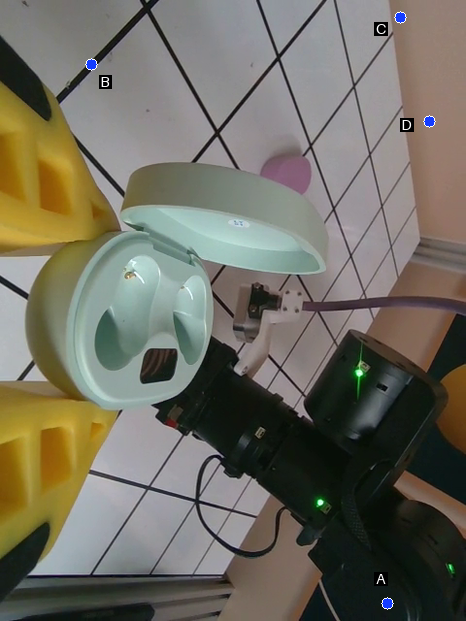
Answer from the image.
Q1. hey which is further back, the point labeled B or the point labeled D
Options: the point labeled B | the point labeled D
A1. the point labeled D

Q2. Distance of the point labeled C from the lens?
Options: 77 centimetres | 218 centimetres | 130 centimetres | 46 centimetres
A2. 46 centimetres

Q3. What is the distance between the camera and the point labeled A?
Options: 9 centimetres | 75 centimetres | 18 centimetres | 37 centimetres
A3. 18 centimetres

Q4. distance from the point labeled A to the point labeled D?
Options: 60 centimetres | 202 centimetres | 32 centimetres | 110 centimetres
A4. 60 centimetres

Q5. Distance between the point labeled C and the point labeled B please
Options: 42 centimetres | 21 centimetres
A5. 42 centimetres

